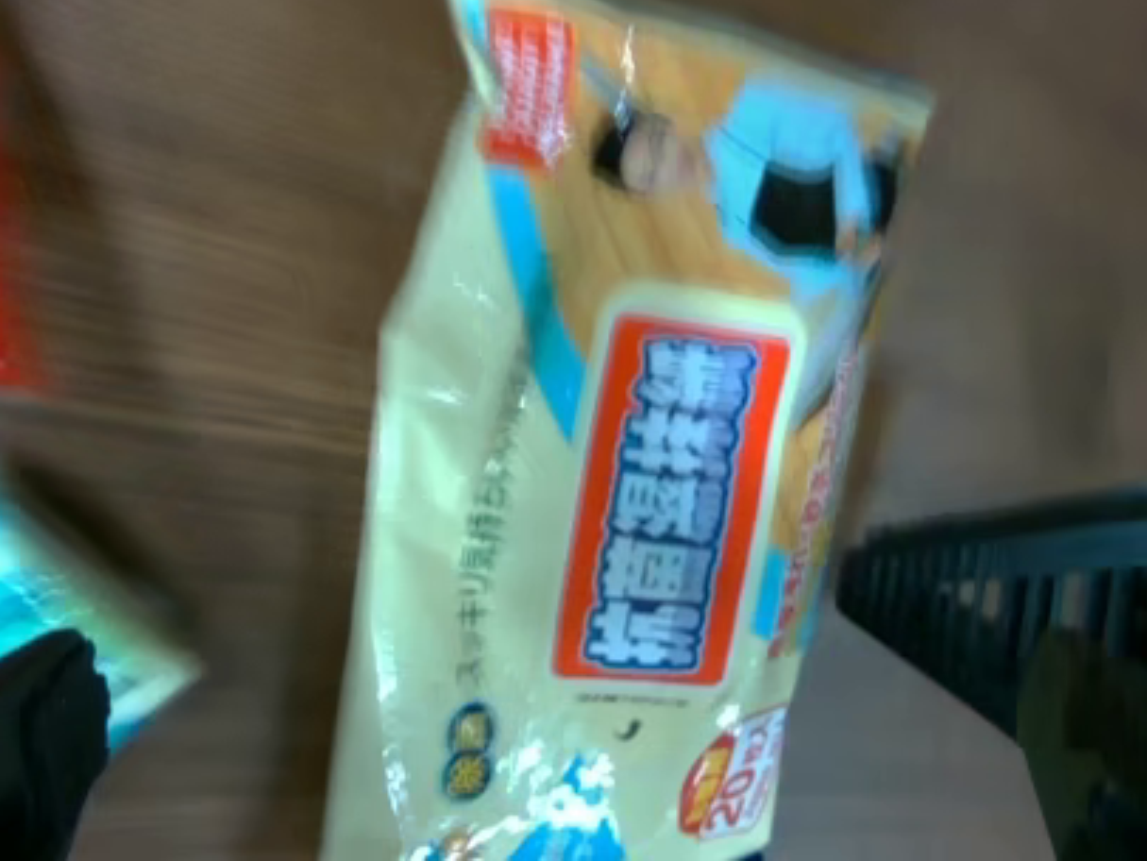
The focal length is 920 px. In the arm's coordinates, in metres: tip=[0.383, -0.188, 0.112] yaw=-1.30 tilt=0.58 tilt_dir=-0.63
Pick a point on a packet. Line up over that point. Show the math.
Packet: at (624, 346)
Spot straight below the gripper: (309, 452)
Offset right in the image: about 0.062 m
Offset up in the image: about 0.023 m
Image right, in the arm's axes = (cos(yaw), sin(yaw)) = (cos(-1.30), sin(-1.30)) = (0.267, -0.964)
Image up, in the arm's axes = (-sin(yaw), cos(yaw)) = (0.964, 0.267)
Move = offset right * image right + offset up * image up = 0.062 * (0.267, -0.964) + 0.023 * (0.964, 0.267) = (0.039, -0.054) m
Goal = tip + move = (0.383, -0.188) + (0.039, -0.054) = (0.422, -0.242) m
Length of the move = sqrt(0.039^2 + (-0.054)^2) = 0.067 m
Lined up before moving (within 0.02 m)? 0.067 >= 0.02, so no
